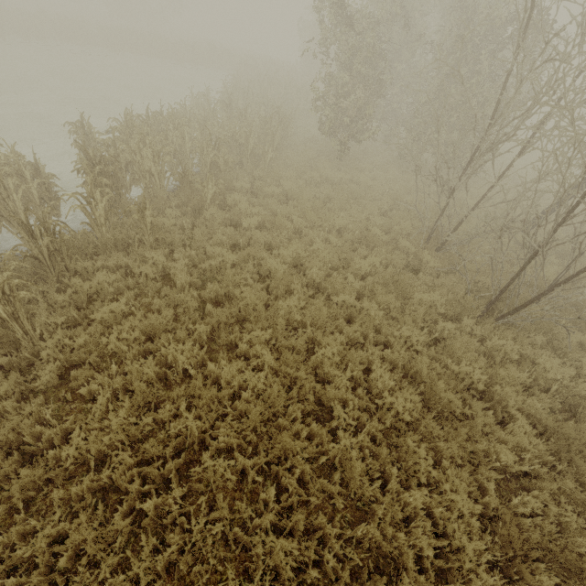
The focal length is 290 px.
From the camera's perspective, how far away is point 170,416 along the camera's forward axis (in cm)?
450

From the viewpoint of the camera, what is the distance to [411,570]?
3.52 meters

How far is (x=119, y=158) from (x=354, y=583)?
10.8m

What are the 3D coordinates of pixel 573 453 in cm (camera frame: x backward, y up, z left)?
(-461, -253, -442)

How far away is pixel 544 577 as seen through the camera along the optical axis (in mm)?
3582

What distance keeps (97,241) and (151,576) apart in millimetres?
6163

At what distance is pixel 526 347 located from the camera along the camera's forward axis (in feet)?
19.6

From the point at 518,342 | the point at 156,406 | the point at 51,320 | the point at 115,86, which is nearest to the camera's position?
the point at 156,406

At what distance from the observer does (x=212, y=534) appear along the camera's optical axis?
365 cm

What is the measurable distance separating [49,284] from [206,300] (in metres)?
2.96

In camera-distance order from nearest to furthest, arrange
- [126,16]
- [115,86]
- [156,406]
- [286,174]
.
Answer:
1. [156,406]
2. [286,174]
3. [115,86]
4. [126,16]

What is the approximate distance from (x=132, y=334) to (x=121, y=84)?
2381 centimetres

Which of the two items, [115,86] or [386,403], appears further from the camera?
[115,86]

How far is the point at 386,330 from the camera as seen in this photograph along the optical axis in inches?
241

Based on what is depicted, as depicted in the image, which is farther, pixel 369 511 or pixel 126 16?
pixel 126 16

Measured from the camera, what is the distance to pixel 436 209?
409 inches

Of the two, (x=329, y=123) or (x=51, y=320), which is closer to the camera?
(x=51, y=320)

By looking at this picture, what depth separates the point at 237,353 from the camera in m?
5.54

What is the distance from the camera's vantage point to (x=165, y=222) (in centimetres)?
757

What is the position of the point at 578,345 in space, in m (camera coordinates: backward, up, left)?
(-7.03, -1.26, -6.84)

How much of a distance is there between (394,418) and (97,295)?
6248 mm

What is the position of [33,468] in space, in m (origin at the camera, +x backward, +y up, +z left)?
(-3.61, -2.16, 3.20)
